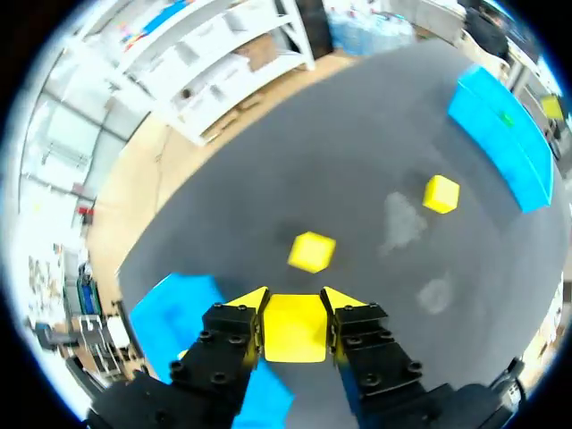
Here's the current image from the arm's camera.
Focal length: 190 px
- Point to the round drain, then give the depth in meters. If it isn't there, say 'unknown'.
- unknown
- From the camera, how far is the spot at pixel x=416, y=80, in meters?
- 0.218 m.
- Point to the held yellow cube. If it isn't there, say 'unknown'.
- x=293, y=329
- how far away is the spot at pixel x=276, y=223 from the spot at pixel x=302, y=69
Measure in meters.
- 1.599 m.
